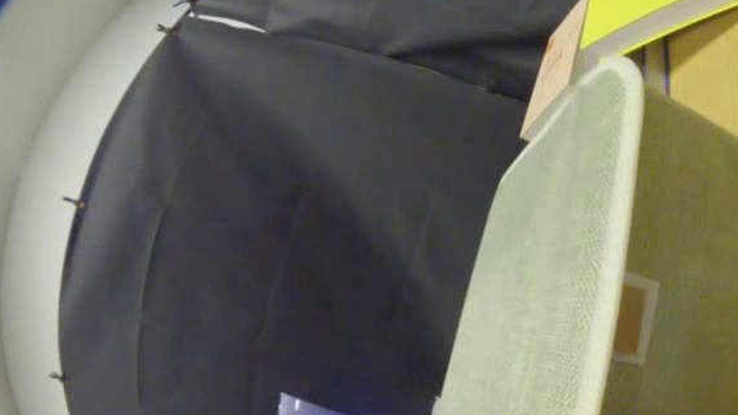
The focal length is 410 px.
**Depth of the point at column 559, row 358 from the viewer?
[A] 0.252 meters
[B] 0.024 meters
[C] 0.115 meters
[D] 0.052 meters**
C

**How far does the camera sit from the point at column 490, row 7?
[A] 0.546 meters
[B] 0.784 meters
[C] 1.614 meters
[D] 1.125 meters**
B

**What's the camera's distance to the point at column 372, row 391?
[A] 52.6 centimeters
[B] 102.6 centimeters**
B

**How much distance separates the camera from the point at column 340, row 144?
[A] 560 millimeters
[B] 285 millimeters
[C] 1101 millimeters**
C

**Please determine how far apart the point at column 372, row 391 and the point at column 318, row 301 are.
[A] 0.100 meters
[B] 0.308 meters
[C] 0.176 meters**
B

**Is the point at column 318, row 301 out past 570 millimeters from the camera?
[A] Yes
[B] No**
A

